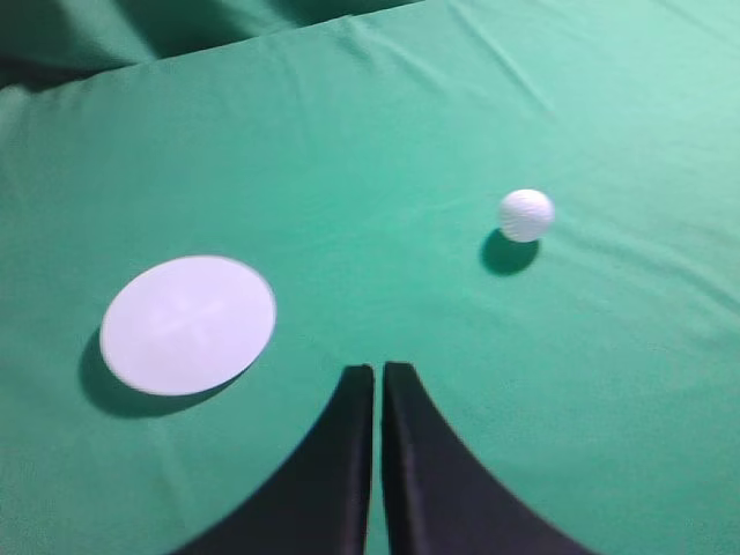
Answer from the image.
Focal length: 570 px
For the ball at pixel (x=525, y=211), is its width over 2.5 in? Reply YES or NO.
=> NO
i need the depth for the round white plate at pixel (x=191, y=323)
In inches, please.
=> Approx. 16.1 in
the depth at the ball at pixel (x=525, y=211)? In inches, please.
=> Approx. 16.4 in
